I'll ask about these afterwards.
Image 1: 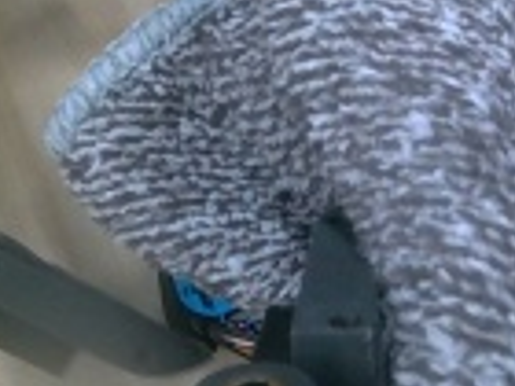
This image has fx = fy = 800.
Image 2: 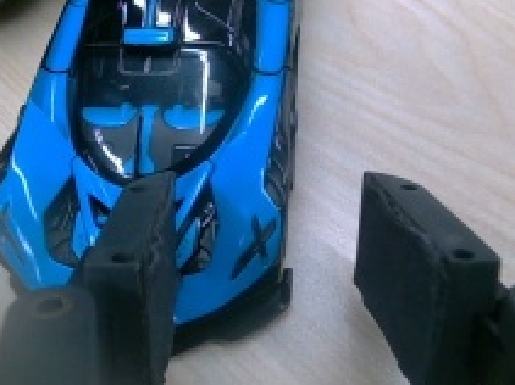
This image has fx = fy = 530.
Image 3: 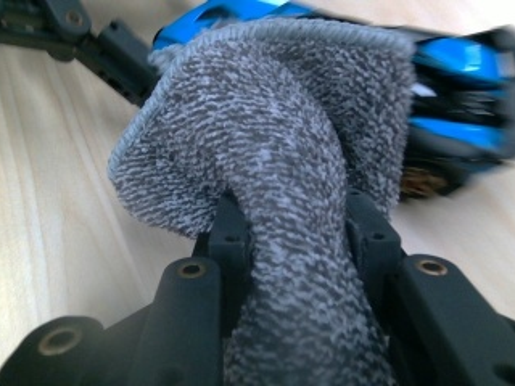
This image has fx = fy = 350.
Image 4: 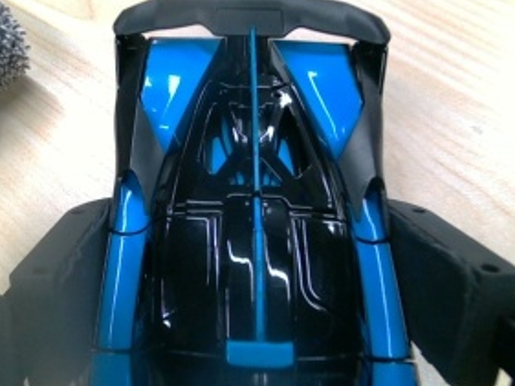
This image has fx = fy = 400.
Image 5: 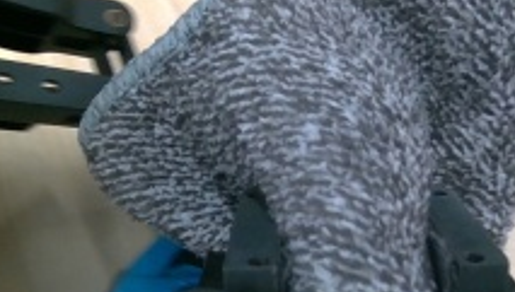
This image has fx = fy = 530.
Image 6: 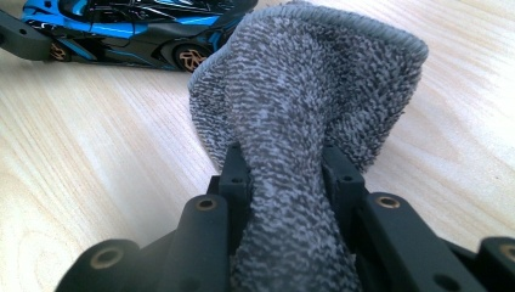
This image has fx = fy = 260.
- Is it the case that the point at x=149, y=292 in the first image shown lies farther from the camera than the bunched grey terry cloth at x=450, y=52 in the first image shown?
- Yes
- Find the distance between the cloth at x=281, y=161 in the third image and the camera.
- I'd say 8.1 cm.
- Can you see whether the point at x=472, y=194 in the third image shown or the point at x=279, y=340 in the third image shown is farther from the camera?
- The point at x=472, y=194 in the third image shown, by depth.
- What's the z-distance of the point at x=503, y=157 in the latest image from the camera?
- Somewhere near 12.2 cm.
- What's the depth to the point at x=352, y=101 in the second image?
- I'd estimate 14.7 cm.
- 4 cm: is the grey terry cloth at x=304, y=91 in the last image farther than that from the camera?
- Yes
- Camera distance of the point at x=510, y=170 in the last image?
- It's 11.9 cm away.
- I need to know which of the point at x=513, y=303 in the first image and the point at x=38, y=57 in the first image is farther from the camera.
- The point at x=38, y=57 in the first image is farther.
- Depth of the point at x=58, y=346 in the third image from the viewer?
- Estimated at 5.4 cm.
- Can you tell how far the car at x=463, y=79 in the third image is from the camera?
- The depth is 12.7 cm.
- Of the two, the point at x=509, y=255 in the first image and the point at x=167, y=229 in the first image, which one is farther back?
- The point at x=167, y=229 in the first image is the farther one.
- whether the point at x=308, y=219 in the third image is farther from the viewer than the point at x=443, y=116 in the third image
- No
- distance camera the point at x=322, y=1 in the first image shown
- Roughly 8.5 cm from the viewpoint.
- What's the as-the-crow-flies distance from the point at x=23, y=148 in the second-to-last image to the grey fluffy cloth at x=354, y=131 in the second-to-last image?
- They're about 15.1 cm apart.
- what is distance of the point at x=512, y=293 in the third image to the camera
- It's about 12.5 cm away.
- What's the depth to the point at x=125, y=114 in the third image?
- Maybe 16.0 cm.
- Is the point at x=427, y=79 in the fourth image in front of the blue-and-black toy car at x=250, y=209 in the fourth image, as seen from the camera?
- No
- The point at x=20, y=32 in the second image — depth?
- Looks like 16.9 cm.
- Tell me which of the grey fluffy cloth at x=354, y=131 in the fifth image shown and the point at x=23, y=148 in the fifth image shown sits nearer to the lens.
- The grey fluffy cloth at x=354, y=131 in the fifth image shown, by the look of it.
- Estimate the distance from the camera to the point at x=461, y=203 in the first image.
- Its depth is about 7.5 cm.
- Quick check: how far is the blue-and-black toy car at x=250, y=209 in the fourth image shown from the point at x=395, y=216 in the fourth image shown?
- Close to 3.0 cm.
